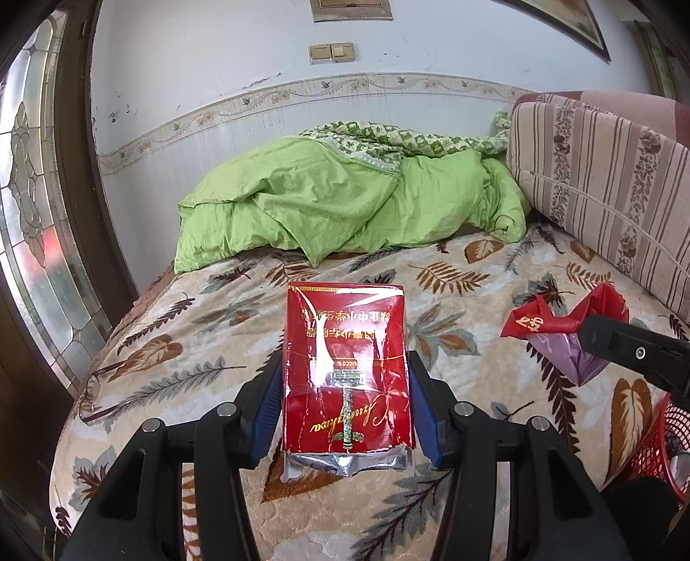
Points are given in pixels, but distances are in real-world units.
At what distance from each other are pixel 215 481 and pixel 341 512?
0.651 ft

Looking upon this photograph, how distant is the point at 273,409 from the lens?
86 millimetres

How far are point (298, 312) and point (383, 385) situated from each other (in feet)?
0.15

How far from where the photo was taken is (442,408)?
0.08 metres

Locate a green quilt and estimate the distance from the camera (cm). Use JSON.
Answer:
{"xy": [347, 206], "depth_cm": 65.5}

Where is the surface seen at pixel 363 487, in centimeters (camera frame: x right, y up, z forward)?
(1.6, -18.5, 18.8)

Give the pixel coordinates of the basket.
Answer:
[657, 446]

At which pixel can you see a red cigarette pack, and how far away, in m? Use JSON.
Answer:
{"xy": [347, 367], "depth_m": 0.102}

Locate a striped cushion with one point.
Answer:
(608,179)

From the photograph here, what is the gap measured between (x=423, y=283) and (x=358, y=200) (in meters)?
0.29

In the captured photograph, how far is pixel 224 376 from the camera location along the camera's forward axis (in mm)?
342

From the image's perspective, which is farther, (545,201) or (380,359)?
(545,201)

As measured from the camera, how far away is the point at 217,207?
2.224 ft

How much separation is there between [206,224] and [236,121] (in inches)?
17.70

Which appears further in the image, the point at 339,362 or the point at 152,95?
the point at 152,95

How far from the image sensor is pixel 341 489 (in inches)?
7.43

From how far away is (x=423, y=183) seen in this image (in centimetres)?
71.5

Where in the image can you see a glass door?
(40,215)

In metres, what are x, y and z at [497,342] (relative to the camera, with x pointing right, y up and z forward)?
(0.218, -0.087, 0.333)

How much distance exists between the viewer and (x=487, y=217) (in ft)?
2.40

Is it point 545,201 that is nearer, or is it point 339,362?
point 339,362

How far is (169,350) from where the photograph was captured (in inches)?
15.98
